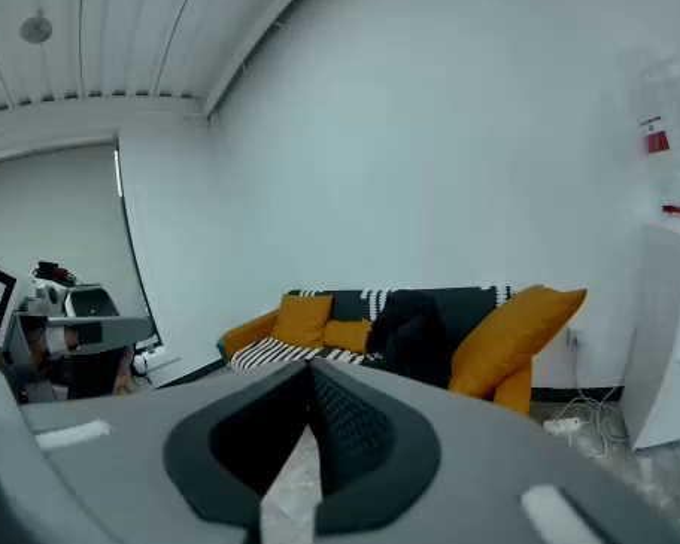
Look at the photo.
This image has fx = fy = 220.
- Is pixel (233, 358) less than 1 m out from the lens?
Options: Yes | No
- No
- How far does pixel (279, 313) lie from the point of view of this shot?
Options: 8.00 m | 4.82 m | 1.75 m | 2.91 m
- 1.75 m
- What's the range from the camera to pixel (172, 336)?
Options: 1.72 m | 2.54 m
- 1.72 m
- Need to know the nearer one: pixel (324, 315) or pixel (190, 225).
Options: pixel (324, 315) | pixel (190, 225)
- pixel (324, 315)
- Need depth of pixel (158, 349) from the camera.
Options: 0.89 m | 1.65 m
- 1.65 m
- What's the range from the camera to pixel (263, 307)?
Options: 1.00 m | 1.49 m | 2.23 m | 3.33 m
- 2.23 m
